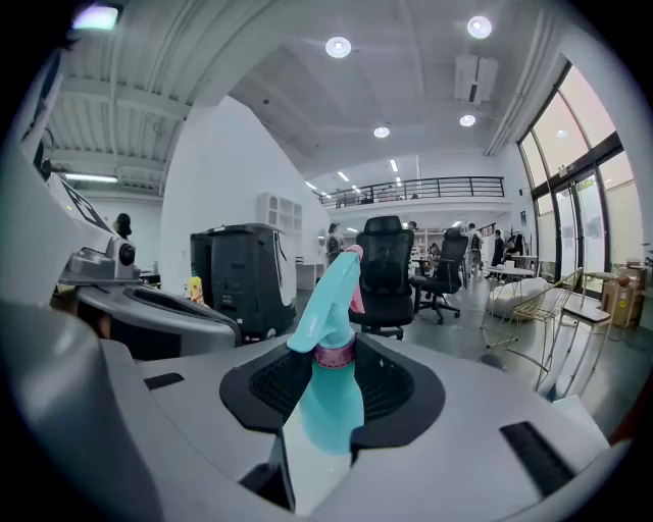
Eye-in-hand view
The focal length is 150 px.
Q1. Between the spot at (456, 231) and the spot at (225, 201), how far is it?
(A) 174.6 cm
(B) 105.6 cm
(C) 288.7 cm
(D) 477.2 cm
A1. C

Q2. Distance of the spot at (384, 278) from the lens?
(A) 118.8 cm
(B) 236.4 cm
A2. A

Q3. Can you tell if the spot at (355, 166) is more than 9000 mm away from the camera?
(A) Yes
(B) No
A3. B

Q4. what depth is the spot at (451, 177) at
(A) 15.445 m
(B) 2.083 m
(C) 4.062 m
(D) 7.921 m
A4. C

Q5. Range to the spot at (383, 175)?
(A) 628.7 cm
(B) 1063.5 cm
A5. A

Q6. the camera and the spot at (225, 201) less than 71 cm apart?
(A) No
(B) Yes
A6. A

